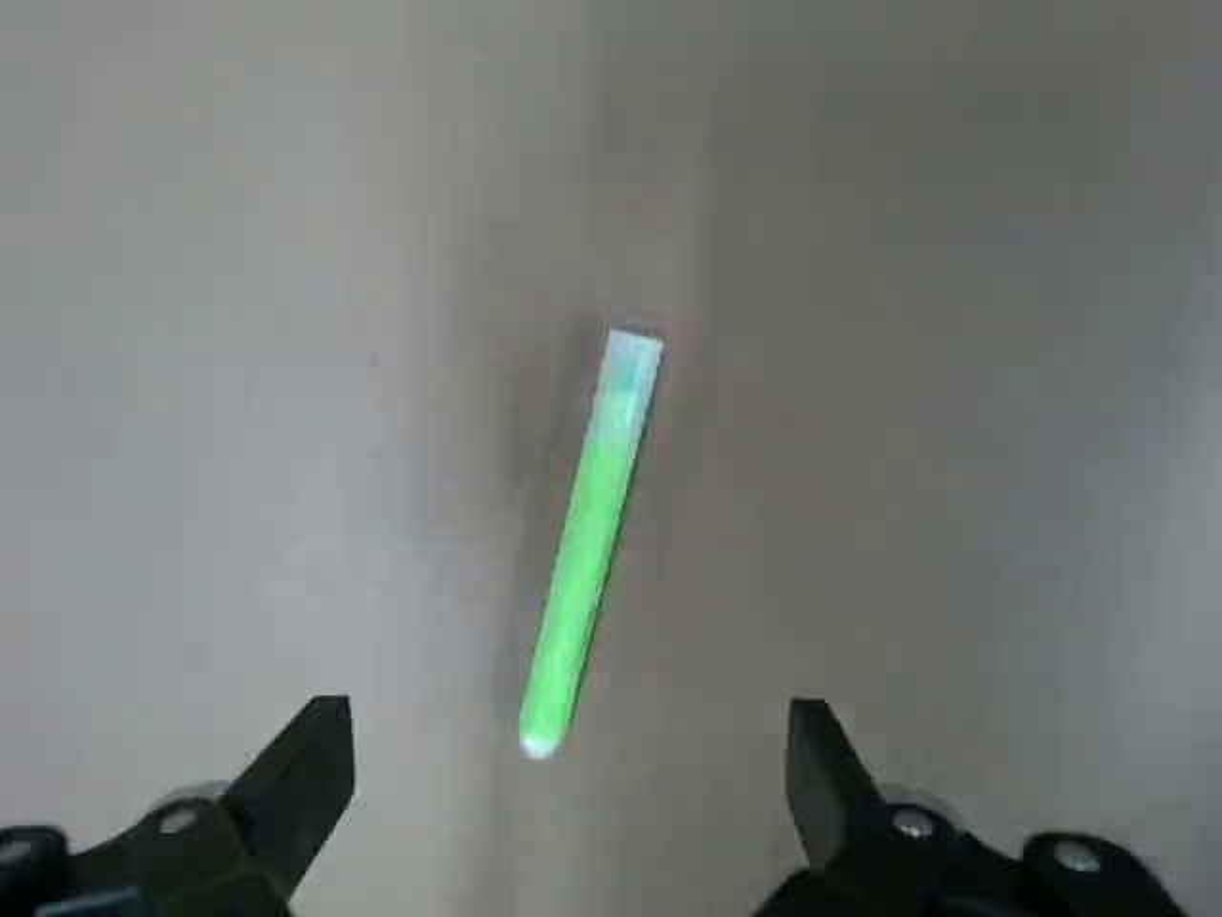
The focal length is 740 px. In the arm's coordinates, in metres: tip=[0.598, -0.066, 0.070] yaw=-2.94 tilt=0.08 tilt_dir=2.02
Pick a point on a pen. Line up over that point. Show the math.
Pen: at (585, 543)
Spot straight below the gripper: (585, 596)
Error right in the picture ~ 0.000 m
Error up in the picture ~ 0.016 m
Picture right, in the arm's axes = (cos(yaw), sin(yaw)) = (cos(-2.94), sin(-2.94)) = (-0.980, -0.200)
Picture up, in the arm's axes = (-sin(yaw), cos(yaw)) = (0.200, -0.980)
Move = error right * picture right + error up * picture up = 0.000 * (-0.980, -0.200) + 0.016 * (0.200, -0.980) = (0.003, -0.016) m
New position = tip + move = (0.598, -0.066) + (0.003, -0.016) = (0.601, -0.082) m
Length of the move = sqrt(0.003**2 + (-0.016)**2) = 0.016 m
Lined up before moving (within 0.02 m)? 0.016 < 0.02, so yes
